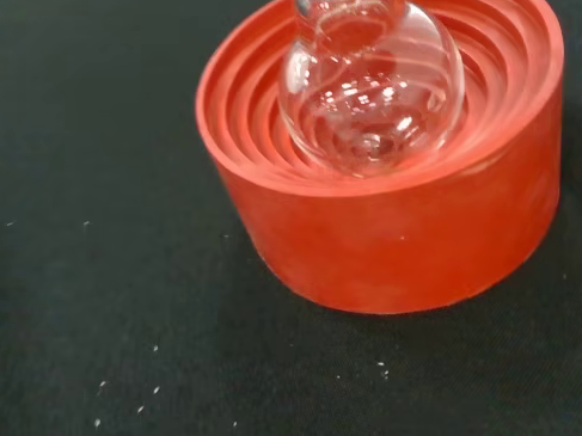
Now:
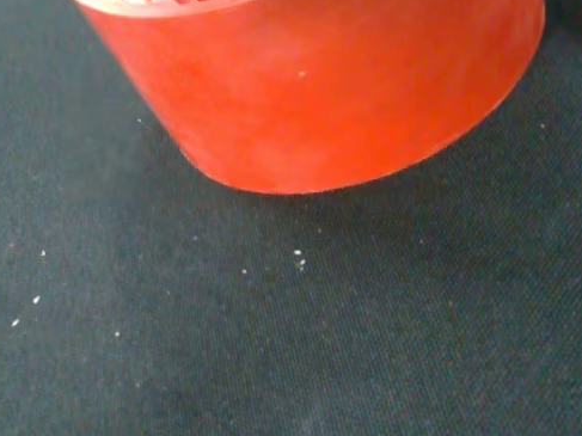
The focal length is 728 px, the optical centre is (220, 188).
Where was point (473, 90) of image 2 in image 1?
[516, 248]
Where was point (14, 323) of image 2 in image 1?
[139, 409]
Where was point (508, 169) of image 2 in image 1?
[541, 309]
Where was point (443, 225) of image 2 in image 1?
[496, 351]
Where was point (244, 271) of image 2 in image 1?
[337, 376]
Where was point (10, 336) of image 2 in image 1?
[137, 421]
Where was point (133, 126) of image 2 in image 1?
[221, 239]
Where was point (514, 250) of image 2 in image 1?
[551, 375]
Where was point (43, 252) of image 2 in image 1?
[156, 347]
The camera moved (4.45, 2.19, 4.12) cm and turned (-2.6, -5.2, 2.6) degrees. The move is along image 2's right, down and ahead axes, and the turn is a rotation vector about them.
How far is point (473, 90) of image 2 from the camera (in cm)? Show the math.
Same point in image 1: (516, 248)
Lens distortion: small
Without the rotation = (516, 248) rotated by (2.6, 5.2, -2.6) degrees = (597, 201)
Parallax in x = 597 - 473 = 124 px
Pixels from centre = 597 - 220 = 377 px
Depth = (focal length · move right - pixels from centre · move ahead) / parallax = (728 · 4.45 - 377 · 4.12) / 124 = (3239.6 - 1553.24) / 124 = 1686.36 / 124 = 13.6 cm
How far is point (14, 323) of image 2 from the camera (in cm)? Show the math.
Same point in image 1: (139, 409)
Lens distortion: small
Without the rotation = (139, 409) rotated by (2.6, 5.2, -2.6) degrees = (215, 374)
Parallax in x = 215 - 14 = 201 px
Pixels from centre = 215 - 220 = -5 px
Depth = (focal length · move right - pixels from centre · move ahead) / parallax = (728 · 4.45 - (-5) · 4.12) / 201 = (3239.6 - (-20.6)) / 201 = 3260.2 / 201 = 16.2 cm
